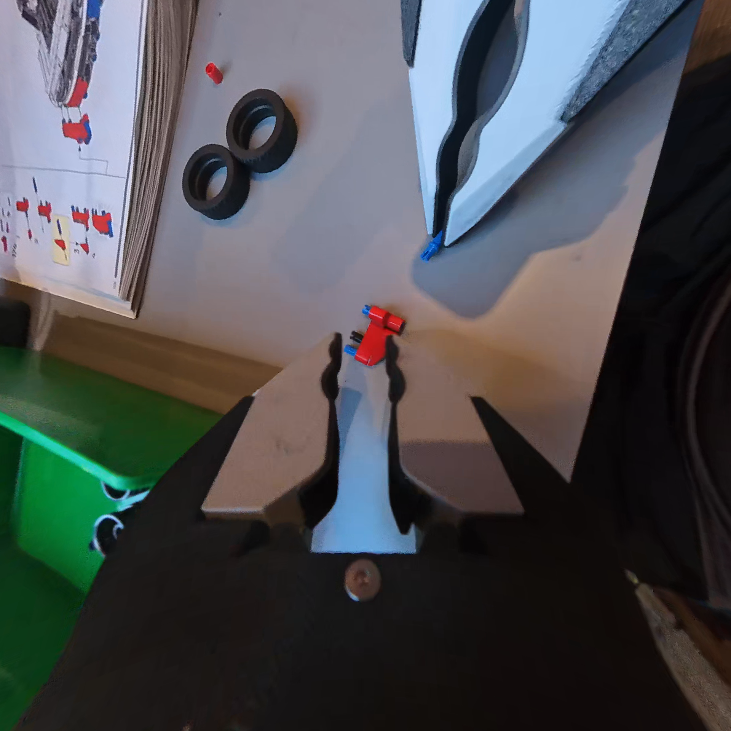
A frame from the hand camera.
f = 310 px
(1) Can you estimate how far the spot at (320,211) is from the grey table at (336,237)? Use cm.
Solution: 2.0 centimetres
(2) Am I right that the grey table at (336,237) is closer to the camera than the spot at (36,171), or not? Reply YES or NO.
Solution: YES
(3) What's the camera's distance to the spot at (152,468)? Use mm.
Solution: 101 millimetres
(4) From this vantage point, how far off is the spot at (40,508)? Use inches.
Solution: 10.5 inches
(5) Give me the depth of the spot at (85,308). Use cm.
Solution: 25.1 centimetres
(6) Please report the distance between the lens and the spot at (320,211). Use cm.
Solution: 18.4 centimetres
